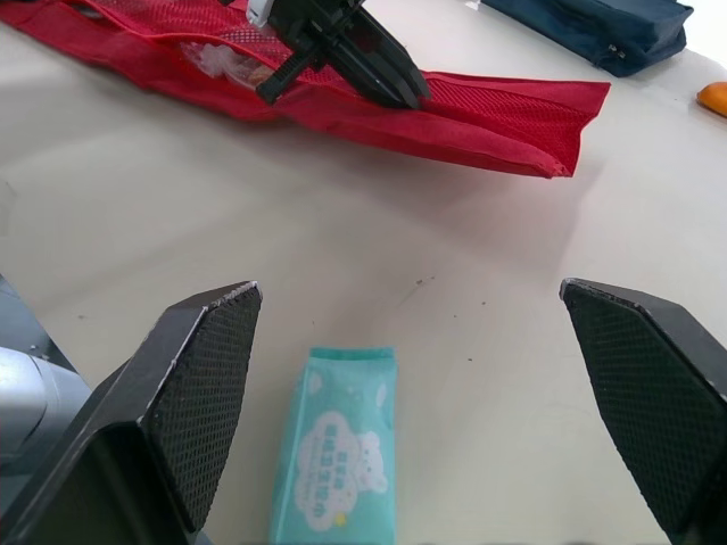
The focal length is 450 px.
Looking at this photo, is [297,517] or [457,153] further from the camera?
[457,153]

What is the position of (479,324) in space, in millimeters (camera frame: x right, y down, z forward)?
(62, 28, 239)

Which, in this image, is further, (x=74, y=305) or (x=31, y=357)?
(x=31, y=357)

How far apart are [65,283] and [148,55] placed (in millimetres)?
192

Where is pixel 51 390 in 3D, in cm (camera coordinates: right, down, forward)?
(-29.1, 11.0, 41.1)

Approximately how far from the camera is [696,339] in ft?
0.221

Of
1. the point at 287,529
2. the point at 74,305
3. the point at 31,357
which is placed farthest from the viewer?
the point at 31,357

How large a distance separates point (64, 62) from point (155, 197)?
0.572ft

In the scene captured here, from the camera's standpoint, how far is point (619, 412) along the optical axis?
0.081 metres

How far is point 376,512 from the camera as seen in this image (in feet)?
0.490

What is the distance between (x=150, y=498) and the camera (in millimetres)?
61

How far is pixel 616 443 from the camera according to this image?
83mm

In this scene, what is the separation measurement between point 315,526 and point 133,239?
0.182m

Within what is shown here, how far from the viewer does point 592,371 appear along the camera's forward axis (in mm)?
92

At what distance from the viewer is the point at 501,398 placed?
213 mm

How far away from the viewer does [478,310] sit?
0.245 meters

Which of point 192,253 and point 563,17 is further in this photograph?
point 563,17

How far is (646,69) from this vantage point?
54.0 centimetres

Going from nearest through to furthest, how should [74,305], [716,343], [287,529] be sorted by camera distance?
[716,343]
[287,529]
[74,305]

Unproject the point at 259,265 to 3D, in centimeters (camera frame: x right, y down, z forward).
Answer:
(-5.7, -0.4, 24.5)

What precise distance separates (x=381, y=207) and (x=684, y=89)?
1.552ft

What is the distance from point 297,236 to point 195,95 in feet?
0.488

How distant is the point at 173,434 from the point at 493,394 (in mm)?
180
